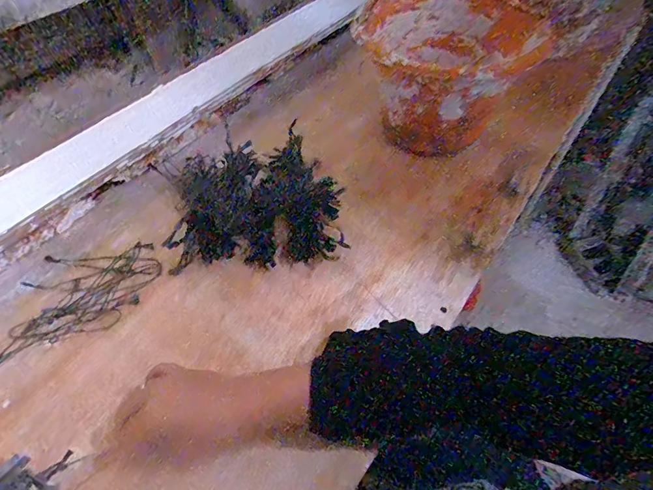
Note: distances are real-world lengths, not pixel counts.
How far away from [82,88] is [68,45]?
241 mm

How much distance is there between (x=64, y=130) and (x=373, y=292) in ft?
8.31

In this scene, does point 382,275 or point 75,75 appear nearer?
point 382,275

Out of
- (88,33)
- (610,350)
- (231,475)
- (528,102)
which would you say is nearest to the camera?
(610,350)

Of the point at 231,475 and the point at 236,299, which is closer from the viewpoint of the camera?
the point at 231,475

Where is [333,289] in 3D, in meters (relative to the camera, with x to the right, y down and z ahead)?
(0.008, 0.052, 0.479)

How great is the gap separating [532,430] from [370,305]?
0.19 m

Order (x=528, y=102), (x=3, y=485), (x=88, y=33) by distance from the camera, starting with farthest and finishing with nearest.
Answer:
1. (x=88, y=33)
2. (x=528, y=102)
3. (x=3, y=485)

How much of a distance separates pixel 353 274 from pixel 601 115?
0.33 metres

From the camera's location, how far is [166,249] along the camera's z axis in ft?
1.64

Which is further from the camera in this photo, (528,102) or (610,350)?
(528,102)

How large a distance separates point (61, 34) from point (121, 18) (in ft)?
1.00

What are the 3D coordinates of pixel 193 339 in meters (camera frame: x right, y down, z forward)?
(-0.143, 0.101, 0.436)

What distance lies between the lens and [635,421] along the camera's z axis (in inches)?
12.54

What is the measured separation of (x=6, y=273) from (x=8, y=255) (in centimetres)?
2.5

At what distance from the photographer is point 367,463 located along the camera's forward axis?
36.5cm

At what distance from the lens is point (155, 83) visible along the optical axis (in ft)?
8.04

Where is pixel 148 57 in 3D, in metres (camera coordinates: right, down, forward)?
(-1.015, -1.066, 2.318)

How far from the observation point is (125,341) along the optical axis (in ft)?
1.41

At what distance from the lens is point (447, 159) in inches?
24.25

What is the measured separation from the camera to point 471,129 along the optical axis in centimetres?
54.6

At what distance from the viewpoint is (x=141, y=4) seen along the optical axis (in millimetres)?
1917

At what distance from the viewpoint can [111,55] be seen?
2265 mm
